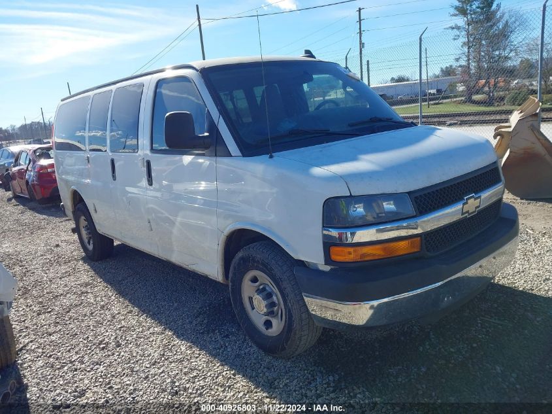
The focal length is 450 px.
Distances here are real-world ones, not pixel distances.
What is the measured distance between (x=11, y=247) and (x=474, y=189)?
24.1 feet

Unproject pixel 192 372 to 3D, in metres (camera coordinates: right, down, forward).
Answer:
(-0.61, 1.20, 3.28)

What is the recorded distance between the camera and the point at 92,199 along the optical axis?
546 cm

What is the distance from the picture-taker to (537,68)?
8.48 metres

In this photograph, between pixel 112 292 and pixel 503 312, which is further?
pixel 112 292

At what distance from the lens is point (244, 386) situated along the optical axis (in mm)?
3049

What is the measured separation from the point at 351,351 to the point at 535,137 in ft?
15.7

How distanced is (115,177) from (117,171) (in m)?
0.11

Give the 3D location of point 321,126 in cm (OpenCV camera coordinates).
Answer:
(36, -63, 354)

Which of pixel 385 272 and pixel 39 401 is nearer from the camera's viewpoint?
pixel 385 272

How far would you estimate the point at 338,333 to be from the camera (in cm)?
355

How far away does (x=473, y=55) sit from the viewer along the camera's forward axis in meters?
9.86

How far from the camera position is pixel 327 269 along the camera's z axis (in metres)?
2.72

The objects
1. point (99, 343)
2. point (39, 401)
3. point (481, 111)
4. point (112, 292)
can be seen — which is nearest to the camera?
point (39, 401)

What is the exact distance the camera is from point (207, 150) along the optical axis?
345cm

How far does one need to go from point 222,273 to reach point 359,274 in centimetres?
133

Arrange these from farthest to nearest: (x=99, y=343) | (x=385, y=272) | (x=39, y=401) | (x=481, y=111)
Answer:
1. (x=481, y=111)
2. (x=99, y=343)
3. (x=39, y=401)
4. (x=385, y=272)

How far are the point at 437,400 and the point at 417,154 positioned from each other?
152cm

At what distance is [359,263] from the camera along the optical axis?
2.66 meters

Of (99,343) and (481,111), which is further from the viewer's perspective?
(481,111)

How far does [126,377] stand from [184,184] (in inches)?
60.3

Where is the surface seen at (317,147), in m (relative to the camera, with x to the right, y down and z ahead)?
(0.29, -0.42, 3.18)

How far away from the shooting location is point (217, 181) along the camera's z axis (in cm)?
338
